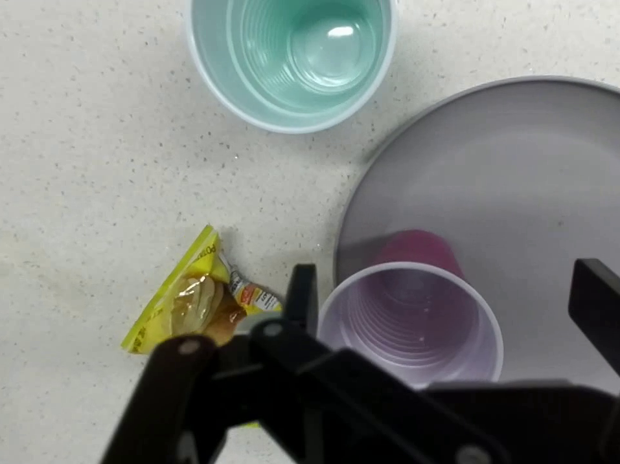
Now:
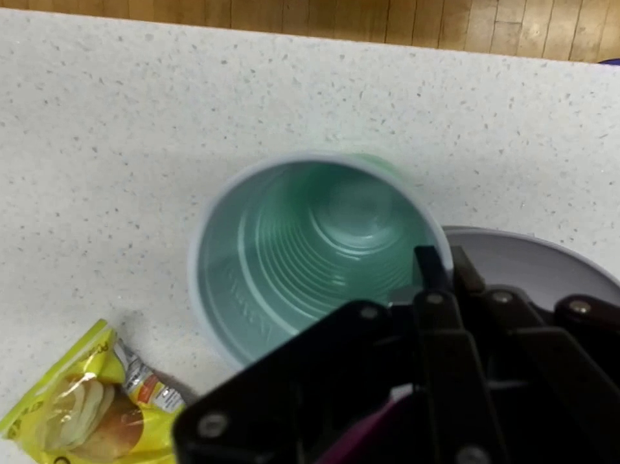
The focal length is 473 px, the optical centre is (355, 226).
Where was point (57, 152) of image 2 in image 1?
[158, 87]
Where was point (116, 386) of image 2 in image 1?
[224, 285]
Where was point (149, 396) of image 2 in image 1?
[250, 298]
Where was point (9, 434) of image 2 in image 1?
[135, 346]
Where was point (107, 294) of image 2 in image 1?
[206, 214]
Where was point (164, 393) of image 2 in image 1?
[263, 297]
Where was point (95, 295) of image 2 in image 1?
[196, 216]
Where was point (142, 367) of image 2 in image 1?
[241, 278]
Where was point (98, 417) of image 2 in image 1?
[212, 312]
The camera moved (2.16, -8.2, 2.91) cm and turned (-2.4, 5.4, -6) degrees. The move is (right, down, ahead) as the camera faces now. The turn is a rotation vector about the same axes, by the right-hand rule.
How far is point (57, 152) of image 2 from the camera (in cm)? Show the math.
In image 1: (158, 87)
Lens distortion: small
Without the rotation = (158, 87) rotated by (2.4, -5.4, 6) degrees = (118, 35)
Shift in y = 35 - 152 = -117 px
Pixels from centre = 35 - 226 = -191 px
Depth = (focal length × move down - pixels from centre × move ahead) / shift = (473 × (-8.2) - (-191) × 2.91) / (-117) = (-3878.6 - (-555.81)) / (-117) = -3322.79 / (-117) = 28.4 cm
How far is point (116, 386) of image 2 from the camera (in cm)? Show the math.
In image 1: (224, 285)
Lens distortion: small
Without the rotation = (224, 285) rotated by (2.4, -5.4, 6) degrees = (171, 250)
Shift in y = 250 - 386 = -136 px
Pixels from centre = 250 - 226 = 24 px
Depth = (focal length × move down - pixels from centre × move ahead) / shift = (473 × (-8.2) - 24 × 2.91) / (-136) = (-3878.6 - 69.84) / (-136) = -3948.44 / (-136) = 29.0 cm
